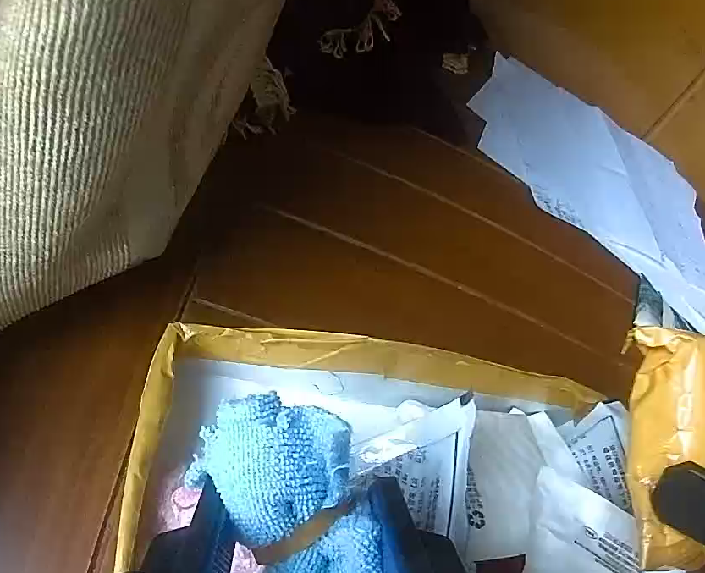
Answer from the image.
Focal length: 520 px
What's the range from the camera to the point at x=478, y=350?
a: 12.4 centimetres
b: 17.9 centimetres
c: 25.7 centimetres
c
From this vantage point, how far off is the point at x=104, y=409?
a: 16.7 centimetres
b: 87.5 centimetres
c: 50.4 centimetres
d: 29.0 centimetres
a
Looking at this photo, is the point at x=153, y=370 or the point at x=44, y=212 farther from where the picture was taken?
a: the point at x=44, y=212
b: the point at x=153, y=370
b
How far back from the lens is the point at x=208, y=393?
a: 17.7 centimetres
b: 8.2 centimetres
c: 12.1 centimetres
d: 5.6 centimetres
a
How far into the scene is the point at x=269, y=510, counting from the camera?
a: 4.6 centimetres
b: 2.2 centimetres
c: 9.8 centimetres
c
